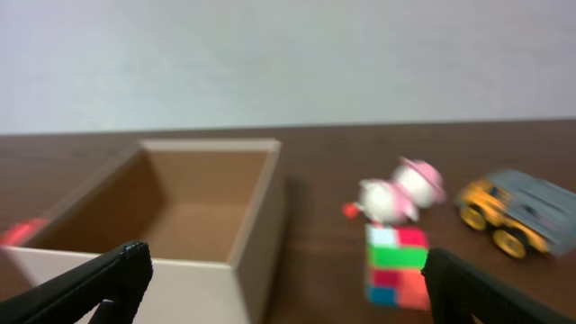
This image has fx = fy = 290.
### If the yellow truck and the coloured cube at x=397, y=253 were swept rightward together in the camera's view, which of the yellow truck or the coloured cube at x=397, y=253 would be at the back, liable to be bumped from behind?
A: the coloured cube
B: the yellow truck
A: the coloured cube

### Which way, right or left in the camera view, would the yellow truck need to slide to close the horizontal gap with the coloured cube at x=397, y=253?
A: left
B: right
A: left

